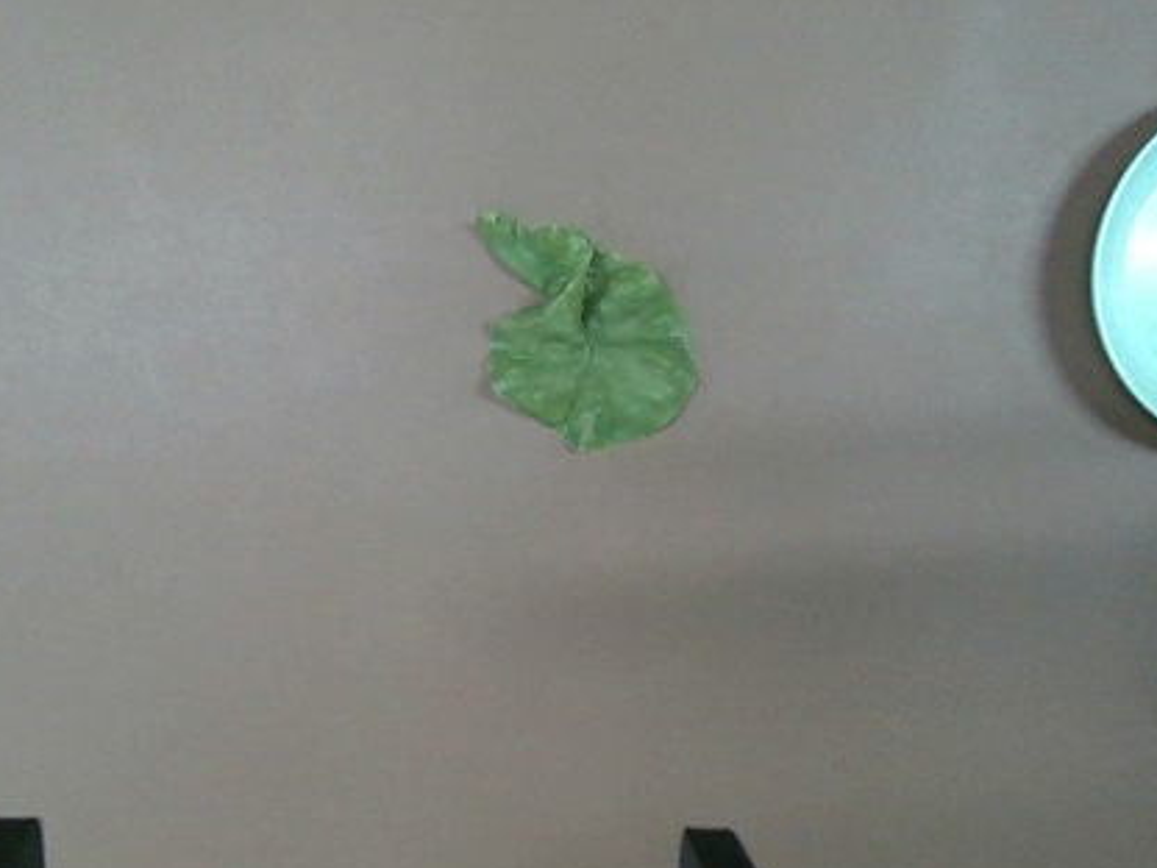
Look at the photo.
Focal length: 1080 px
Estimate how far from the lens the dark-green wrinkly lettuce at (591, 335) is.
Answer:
59.6 centimetres
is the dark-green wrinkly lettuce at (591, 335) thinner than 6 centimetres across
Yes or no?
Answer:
no
